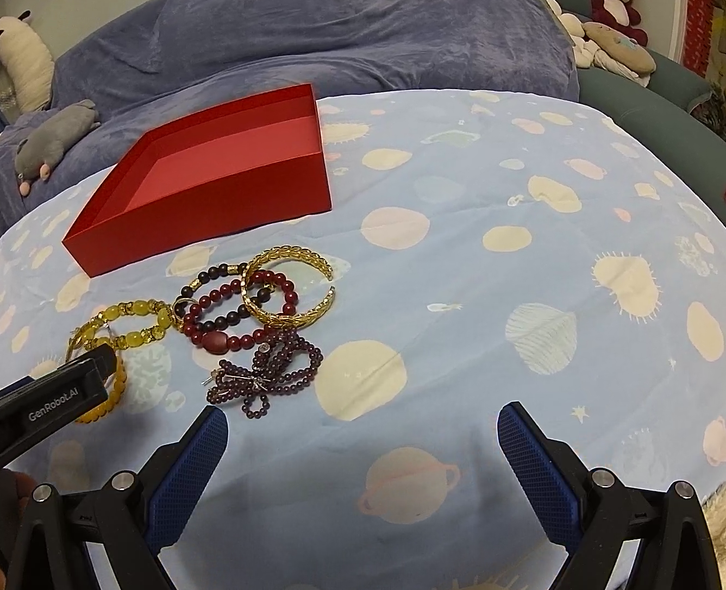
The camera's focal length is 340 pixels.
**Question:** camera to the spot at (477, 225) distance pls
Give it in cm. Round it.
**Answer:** roughly 23 centimeters

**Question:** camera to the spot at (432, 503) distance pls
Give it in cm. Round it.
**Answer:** roughly 12 centimeters

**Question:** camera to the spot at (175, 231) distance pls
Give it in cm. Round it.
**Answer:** roughly 23 centimeters

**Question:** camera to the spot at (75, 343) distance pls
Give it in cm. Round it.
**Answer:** roughly 19 centimeters

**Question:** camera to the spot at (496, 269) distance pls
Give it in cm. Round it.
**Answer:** roughly 20 centimeters

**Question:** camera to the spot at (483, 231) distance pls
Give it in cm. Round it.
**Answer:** roughly 22 centimeters

